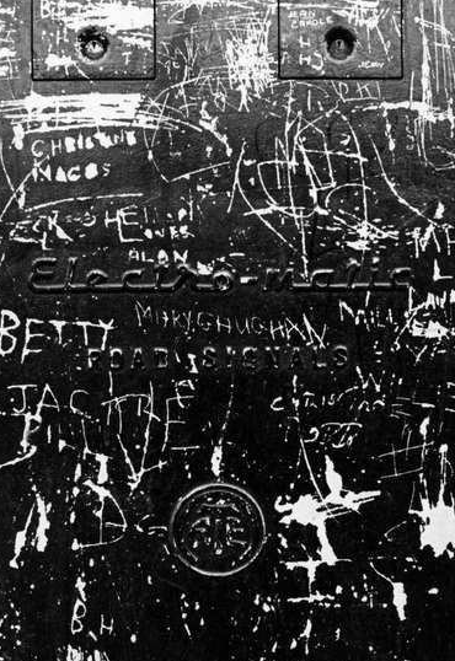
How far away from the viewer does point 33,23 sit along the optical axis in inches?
75.0

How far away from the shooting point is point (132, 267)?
1911 mm

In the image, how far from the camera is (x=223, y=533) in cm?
190

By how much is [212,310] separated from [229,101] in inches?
14.8

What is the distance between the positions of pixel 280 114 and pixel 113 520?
794 mm

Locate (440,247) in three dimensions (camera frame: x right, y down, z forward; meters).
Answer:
(0.39, -0.15, 1.92)

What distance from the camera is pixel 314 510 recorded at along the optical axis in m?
1.90

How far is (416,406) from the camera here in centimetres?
191

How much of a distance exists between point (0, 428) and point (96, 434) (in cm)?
17

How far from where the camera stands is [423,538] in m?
1.91

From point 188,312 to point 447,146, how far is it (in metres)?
0.55

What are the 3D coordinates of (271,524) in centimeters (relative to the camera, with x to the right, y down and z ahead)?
(8, 35, 190)

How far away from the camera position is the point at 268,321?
1.92m

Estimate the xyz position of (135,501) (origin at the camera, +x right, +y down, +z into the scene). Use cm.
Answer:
(-17, 31, 190)

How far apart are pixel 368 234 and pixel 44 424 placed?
68cm

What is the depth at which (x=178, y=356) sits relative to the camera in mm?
1912

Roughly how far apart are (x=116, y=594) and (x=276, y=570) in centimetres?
30

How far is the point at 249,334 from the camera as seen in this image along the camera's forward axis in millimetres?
1915
